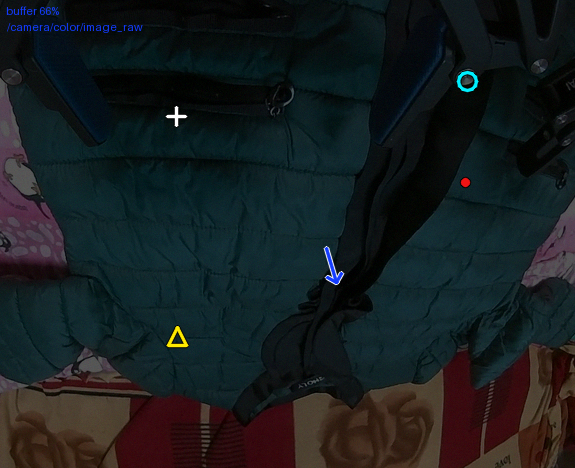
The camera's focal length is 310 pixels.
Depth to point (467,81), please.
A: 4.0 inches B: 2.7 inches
B: 2.7 inches

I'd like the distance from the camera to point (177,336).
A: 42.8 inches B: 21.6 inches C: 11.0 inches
C: 11.0 inches

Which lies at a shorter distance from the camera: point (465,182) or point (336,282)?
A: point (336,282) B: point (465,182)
B: point (465,182)

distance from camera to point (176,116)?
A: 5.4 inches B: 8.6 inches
A: 5.4 inches

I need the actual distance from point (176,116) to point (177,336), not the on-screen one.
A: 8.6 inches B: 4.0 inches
A: 8.6 inches

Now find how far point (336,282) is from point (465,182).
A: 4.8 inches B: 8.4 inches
A: 4.8 inches

